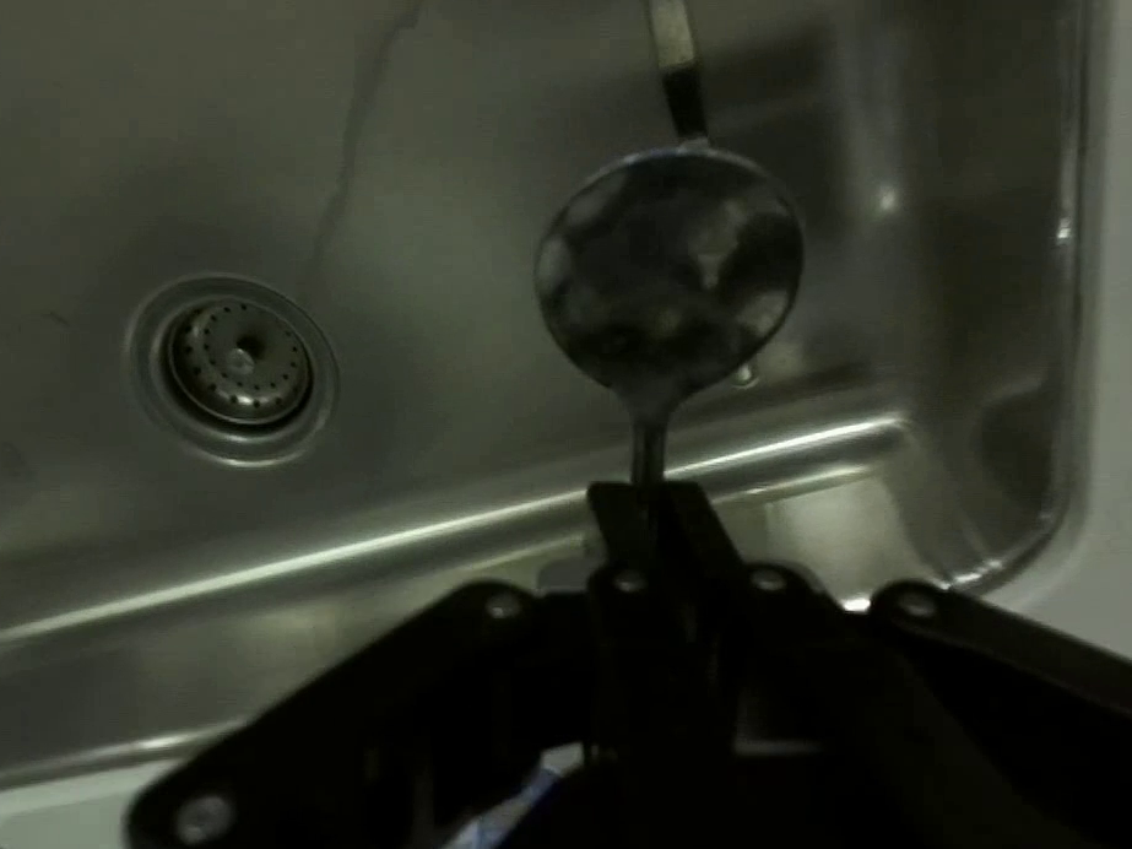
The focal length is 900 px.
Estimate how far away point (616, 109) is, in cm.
39.5
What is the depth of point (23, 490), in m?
0.53
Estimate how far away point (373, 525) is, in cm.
52.3
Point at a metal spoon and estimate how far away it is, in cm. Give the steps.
Location: (669, 270)
Edges: (588, 374), (751, 162)
Apparent size = sqrt((751 - 588)^2 + (374 - 162)^2) = 267 px
Physical size: about 4.5 cm
Distance = focal length * physical size / apparent size = 900 * 4.5 / 267 = 15.2 cm
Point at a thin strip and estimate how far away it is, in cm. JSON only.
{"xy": [672, 50], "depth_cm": 38.0}
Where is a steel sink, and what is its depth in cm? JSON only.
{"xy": [449, 368], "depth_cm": 47.3}
